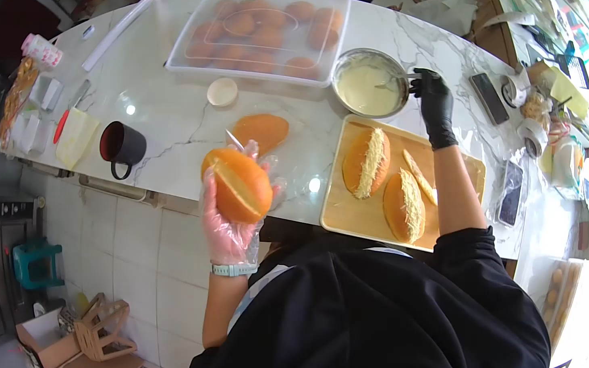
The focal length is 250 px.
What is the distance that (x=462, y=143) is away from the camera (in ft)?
1.44

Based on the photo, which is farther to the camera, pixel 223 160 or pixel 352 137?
pixel 352 137

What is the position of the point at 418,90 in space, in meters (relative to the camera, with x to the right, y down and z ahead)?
(0.217, -0.176, 0.386)

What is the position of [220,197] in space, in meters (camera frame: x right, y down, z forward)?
(-0.102, 0.017, 0.334)

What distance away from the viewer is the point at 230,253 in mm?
340

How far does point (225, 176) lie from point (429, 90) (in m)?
0.35

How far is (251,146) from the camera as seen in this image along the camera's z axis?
379 mm

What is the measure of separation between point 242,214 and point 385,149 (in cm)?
28.6

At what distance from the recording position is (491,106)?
0.47 m

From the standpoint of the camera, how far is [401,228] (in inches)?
16.94

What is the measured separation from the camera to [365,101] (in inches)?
18.48

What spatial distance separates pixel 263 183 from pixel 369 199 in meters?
0.22

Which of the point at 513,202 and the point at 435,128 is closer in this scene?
the point at 435,128

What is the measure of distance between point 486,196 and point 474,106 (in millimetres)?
231

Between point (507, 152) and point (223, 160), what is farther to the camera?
point (507, 152)

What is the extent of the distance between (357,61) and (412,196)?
0.31 meters

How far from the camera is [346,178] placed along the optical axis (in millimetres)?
460

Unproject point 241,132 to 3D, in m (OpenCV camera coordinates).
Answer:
(-0.104, -0.101, 0.472)

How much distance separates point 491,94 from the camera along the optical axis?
471 mm

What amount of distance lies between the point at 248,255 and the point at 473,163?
49.2cm

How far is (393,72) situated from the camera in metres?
0.45
